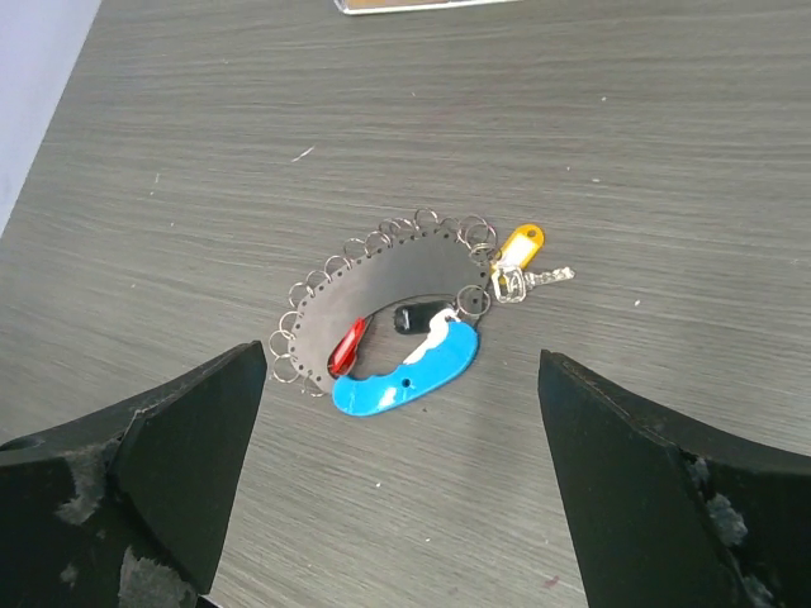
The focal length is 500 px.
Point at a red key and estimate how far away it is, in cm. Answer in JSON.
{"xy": [344, 345], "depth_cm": 37.2}
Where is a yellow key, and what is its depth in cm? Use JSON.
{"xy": [520, 241], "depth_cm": 34.6}
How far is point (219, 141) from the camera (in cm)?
50.3
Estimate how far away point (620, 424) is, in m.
0.093
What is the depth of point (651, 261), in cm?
31.2
